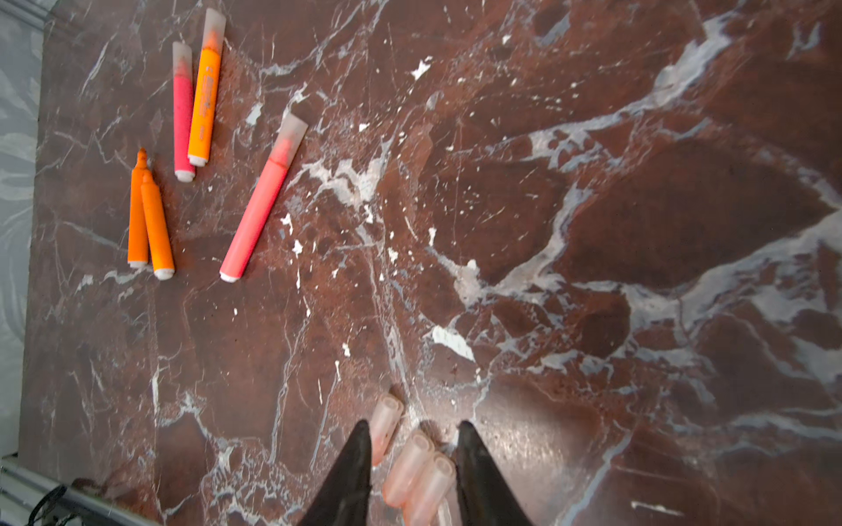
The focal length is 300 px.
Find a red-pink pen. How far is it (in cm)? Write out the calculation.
Location: (294, 126)
Endpoints: (226, 281), (297, 118)
Size in pixels = √((297 - 226)² + (281 - 118)²) = 178 px
Physical size ≈ 13.2 cm
Distance from the camera = focal length · physical size / size in pixels = 300 · 13.2 / 178 = 22.2 cm
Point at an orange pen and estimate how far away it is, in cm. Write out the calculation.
Location: (138, 243)
Endpoints: (137, 268), (141, 149)
Size in pixels = √((141 - 137)² + (268 - 149)²) = 119 px
Physical size ≈ 12.2 cm
Distance from the camera = focal length · physical size / size in pixels = 300 · 12.2 / 119 = 30.8 cm
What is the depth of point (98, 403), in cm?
34.6
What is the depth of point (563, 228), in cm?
14.6
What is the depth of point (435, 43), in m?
0.184
